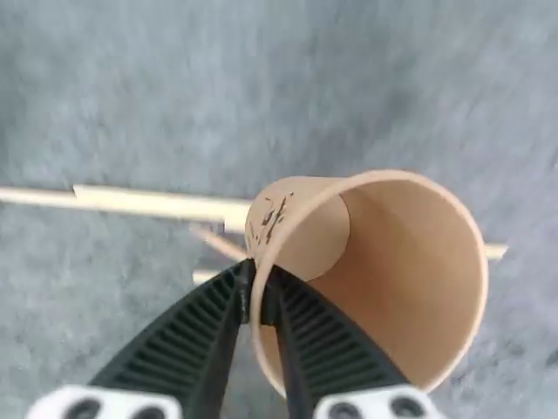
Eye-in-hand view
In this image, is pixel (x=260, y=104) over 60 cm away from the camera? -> No
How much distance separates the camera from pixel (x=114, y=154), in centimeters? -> 25.4 cm
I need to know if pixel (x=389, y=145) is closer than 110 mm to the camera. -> No
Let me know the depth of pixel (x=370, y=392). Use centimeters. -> 7.9 cm
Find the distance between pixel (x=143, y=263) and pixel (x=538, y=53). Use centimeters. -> 30.4 cm
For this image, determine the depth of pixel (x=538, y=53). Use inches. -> 10.7 in
